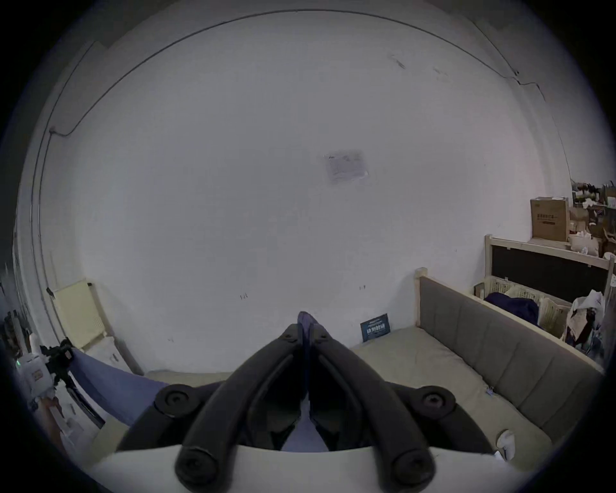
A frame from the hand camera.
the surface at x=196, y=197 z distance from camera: 31.1 inches
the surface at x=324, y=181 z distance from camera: 33.1 inches
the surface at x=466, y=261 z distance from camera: 38.4 inches
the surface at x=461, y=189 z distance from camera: 35.8 inches
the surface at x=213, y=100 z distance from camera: 28.5 inches
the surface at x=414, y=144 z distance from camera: 33.6 inches
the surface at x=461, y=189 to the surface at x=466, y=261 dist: 20.0 inches
